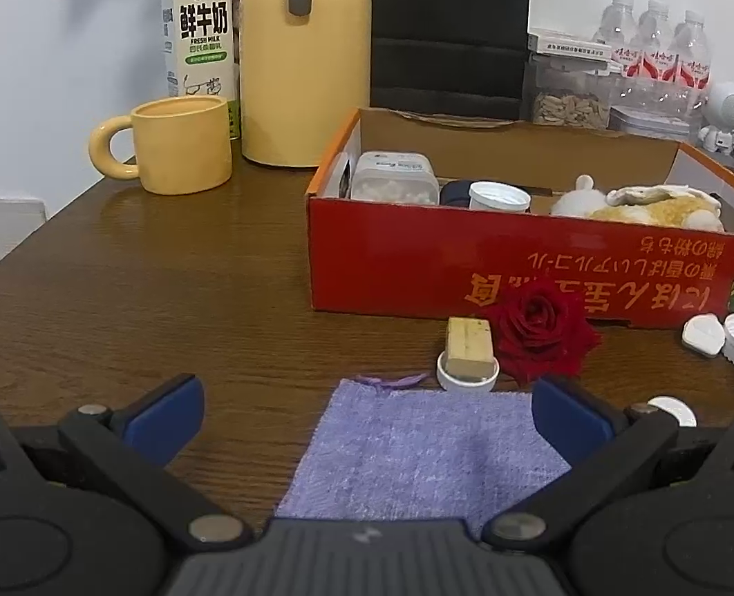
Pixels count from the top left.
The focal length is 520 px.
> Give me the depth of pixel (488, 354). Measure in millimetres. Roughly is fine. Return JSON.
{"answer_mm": 234}
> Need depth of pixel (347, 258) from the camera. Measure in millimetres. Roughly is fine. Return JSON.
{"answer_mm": 273}
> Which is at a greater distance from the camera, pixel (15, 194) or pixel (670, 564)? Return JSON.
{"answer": "pixel (15, 194)"}
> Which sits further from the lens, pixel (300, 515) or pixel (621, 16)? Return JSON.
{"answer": "pixel (621, 16)"}
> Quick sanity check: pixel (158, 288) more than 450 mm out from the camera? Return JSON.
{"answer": false}
